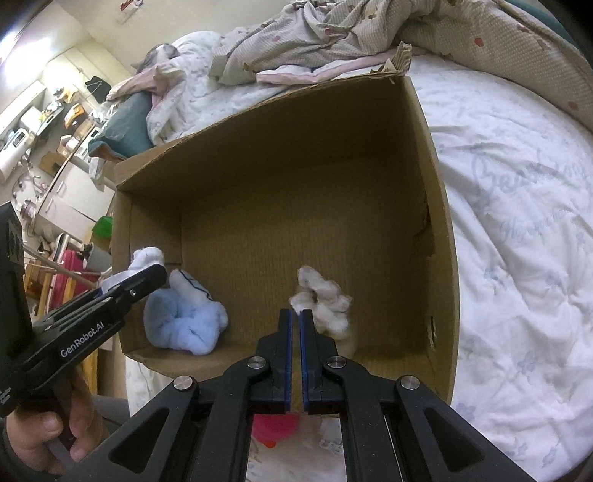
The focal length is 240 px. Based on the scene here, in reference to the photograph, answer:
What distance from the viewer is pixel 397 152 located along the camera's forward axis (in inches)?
7.28

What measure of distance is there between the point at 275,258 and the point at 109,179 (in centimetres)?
97.5

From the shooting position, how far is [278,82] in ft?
1.612

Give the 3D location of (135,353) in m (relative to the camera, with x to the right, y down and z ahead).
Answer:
(-0.170, 0.114, 0.182)

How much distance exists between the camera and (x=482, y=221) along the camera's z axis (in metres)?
0.183

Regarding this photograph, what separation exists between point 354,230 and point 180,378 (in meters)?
0.177

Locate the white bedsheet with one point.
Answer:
[527,222]

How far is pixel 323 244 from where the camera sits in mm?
213

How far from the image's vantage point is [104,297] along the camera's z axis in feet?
0.339

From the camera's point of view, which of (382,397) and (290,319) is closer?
(382,397)

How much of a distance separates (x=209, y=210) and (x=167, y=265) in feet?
0.286

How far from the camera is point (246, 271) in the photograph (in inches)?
9.44

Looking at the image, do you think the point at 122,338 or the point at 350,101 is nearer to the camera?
the point at 350,101

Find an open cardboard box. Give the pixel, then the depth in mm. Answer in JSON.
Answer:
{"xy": [439, 229], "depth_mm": 99}

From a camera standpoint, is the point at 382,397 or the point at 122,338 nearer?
the point at 382,397

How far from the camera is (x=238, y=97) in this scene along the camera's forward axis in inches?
21.96

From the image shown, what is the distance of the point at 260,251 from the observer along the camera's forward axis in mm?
236

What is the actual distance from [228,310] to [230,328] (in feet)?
0.063

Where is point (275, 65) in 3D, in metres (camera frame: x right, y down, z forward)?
(-0.057, -0.488, 0.517)
